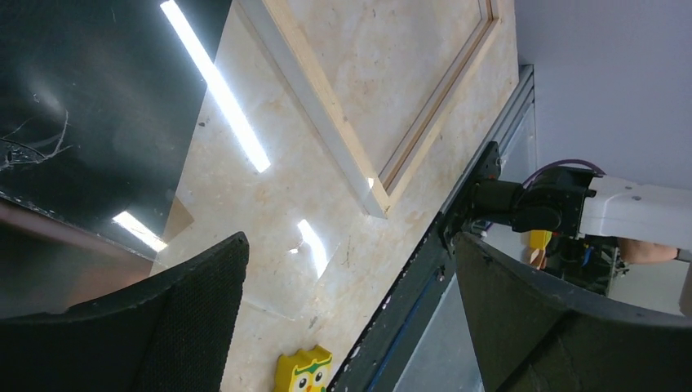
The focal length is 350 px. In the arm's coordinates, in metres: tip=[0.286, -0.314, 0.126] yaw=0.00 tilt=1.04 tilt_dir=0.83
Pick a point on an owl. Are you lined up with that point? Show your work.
Owl: at (303, 367)
Going straight down, the gripper lands at: (219, 206)
Error right in the image ≈ 0.059 m
Error up in the image ≈ -0.142 m
Image right, in the arm's axes = (cos(yaw), sin(yaw)) = (cos(0.00), sin(0.00)) = (1.000, 0.000)
Image up, in the arm's axes = (-sin(yaw), cos(yaw)) = (0.000, 1.000)
Move = error right * image right + error up * image up = 0.059 * (1.000, 0.000) + (-0.142) * (0.000, 1.000) = (0.059, -0.142) m
Target = tip + move = (0.286, -0.314) + (0.059, -0.142) = (0.345, -0.456) m
Length of the move = sqrt(0.059^2 + (-0.142)^2) = 0.154 m
Lined up (within 0.02 m)? 0.154 >= 0.02, so no
